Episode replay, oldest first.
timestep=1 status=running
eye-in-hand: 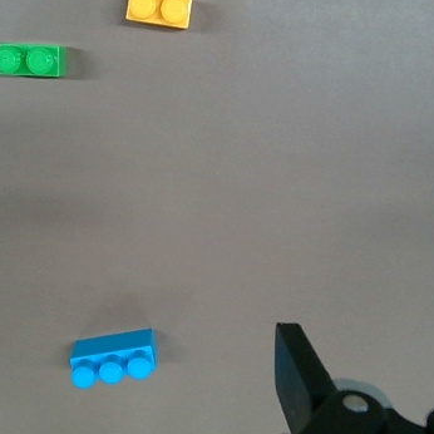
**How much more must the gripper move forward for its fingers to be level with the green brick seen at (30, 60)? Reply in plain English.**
In the gripper's forward direction, the gap from the tips to the green brick seen at (30, 60) measures 32.3 cm.

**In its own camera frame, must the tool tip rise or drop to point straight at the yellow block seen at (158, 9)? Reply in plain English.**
For the jaws to point directly at the yellow block seen at (158, 9), the camera frame direction is up.

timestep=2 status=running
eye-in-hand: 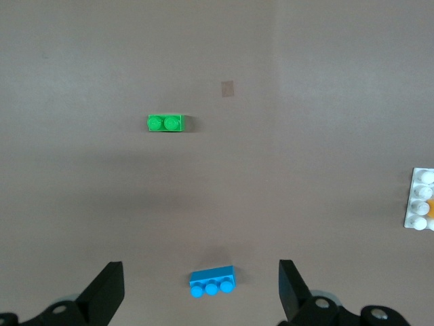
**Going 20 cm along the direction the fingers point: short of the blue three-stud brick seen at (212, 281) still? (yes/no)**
yes

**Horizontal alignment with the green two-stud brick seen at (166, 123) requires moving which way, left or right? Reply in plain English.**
To bring the tool in line with the green two-stud brick seen at (166, 123), nudge it left.

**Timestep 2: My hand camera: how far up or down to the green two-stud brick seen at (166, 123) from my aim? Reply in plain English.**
The gripper's vertical error to the green two-stud brick seen at (166, 123), expressed in its own frame, is 11.2 cm up.

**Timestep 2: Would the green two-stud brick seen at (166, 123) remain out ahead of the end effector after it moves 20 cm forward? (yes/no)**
yes

